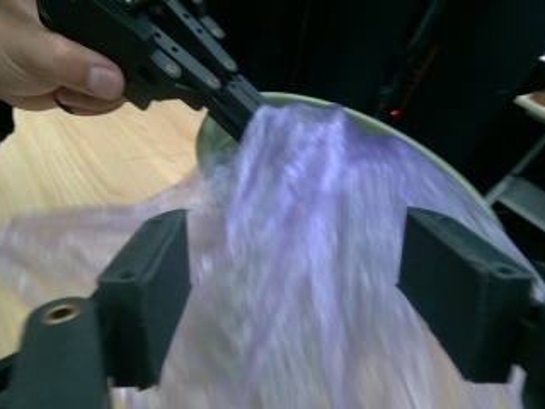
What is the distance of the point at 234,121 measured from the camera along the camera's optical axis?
0.665 ft

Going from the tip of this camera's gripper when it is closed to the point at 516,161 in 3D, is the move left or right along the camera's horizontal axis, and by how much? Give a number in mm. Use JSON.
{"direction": "right", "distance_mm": 1128}

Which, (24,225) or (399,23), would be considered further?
(399,23)

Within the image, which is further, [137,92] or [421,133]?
[421,133]

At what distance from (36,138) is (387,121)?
193.3 centimetres

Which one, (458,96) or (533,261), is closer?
(458,96)

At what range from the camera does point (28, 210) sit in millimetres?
383

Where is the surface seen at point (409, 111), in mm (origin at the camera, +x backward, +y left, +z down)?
(-2018, -741, -503)

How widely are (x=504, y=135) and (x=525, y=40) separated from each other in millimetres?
417

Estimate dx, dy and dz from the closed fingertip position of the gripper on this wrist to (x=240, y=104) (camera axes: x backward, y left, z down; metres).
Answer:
(-0.086, 0.023, -0.060)

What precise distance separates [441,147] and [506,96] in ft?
1.189

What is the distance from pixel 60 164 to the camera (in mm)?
451

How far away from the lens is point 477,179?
188.4cm

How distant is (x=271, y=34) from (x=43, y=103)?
4.704 ft

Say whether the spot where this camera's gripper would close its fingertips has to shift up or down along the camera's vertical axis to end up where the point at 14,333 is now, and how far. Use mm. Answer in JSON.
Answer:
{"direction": "down", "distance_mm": 96}

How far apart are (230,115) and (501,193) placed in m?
1.943

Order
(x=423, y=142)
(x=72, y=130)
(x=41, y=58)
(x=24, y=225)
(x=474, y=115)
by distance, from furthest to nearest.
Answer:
(x=423, y=142) → (x=474, y=115) → (x=72, y=130) → (x=24, y=225) → (x=41, y=58)

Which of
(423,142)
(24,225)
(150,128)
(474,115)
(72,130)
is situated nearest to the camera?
(24,225)

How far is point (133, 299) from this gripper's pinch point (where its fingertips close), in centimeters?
5.6

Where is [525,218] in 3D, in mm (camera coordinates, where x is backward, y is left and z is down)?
(-1934, -1306, 75)

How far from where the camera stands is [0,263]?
1.079 ft

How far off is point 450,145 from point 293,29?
881 millimetres

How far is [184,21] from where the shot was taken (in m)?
0.201

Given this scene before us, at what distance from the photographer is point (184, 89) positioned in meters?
0.181

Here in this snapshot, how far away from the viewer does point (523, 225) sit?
1944 mm

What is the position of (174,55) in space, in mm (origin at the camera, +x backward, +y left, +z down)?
(-181, 48, -74)

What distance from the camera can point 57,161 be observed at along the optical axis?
453mm
